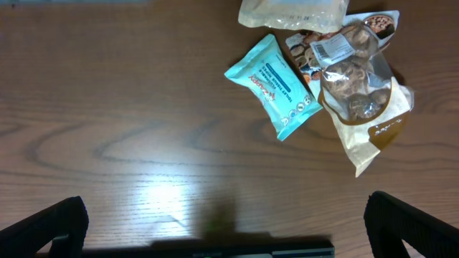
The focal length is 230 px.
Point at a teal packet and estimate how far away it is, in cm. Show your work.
Position in the image: (262, 72)
Edges: (247, 53), (304, 121)
Span in the image = √((304 - 247)² + (121 - 53)²) = 89 px
Physical span ≈ 12.4 cm
Distance = focal length · physical span / span in the image = 230 · 12.4 / 89 = 32.0 cm
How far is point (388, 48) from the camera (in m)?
0.350
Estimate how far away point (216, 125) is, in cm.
34.9
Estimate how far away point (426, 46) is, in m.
0.352
